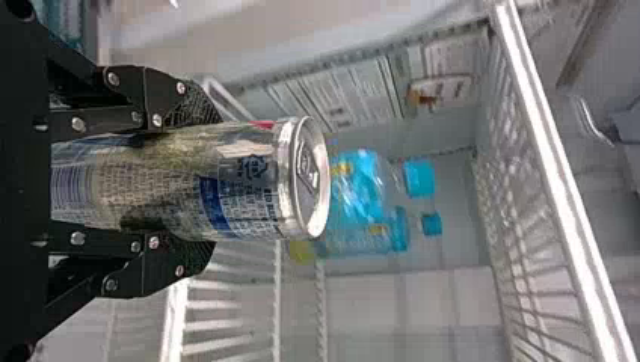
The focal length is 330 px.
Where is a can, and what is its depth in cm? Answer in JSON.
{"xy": [225, 181], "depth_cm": 12.4}
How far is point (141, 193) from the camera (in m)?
0.130
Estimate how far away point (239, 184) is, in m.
0.123
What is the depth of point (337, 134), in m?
0.488
